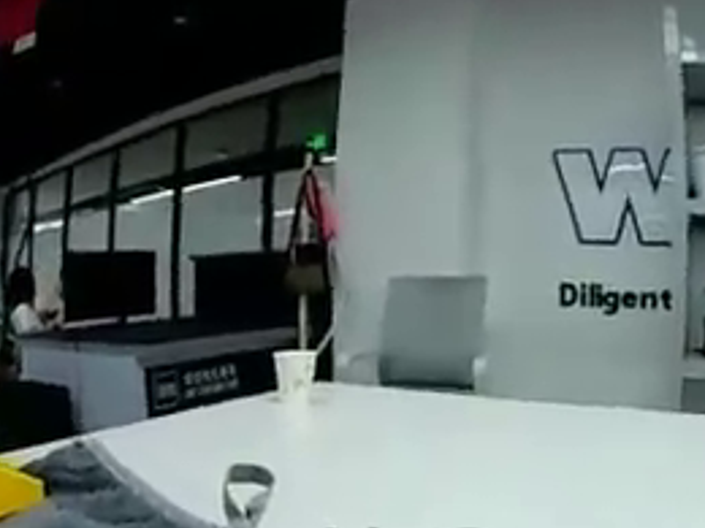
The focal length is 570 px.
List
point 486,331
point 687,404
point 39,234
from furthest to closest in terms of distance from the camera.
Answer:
1. point 39,234
2. point 486,331
3. point 687,404

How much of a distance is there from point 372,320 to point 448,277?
0.480m

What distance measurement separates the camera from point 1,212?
560.3 centimetres

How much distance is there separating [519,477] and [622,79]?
2432 millimetres

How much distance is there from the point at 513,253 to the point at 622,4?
1.396m

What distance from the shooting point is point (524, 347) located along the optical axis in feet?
8.545

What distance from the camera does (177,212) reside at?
4490 millimetres

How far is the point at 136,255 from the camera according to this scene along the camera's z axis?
9.868ft

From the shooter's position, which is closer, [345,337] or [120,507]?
[120,507]

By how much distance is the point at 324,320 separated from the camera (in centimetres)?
290.9

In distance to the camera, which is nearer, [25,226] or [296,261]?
[296,261]

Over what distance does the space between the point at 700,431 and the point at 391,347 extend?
1858mm

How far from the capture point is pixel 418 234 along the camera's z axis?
8.701ft

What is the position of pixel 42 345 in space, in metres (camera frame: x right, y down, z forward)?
(-1.556, 0.332, 2.539)

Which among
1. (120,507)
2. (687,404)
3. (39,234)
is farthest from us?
(39,234)

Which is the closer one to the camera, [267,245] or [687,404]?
[687,404]

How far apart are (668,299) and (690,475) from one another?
205.3 centimetres

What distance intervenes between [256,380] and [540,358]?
4.412 ft

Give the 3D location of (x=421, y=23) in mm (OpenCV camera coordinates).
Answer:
(303, -1232, 2718)

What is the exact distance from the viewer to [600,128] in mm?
2455

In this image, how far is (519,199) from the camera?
2.642m

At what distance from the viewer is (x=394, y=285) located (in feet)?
8.428

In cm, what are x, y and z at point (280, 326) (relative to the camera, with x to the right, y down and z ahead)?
(-35.8, 30.2, 283.1)
